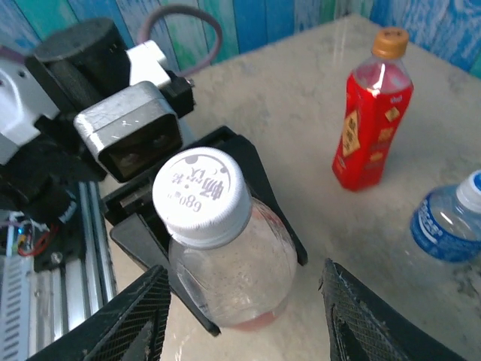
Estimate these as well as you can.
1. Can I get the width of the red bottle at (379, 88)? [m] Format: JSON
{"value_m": 0.063}
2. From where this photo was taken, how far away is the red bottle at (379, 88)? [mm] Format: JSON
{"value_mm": 297}
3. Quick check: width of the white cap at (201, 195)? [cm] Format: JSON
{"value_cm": 2.8}
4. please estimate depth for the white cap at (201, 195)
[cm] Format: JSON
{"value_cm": 9.0}
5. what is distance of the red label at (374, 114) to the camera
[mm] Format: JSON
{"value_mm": 314}
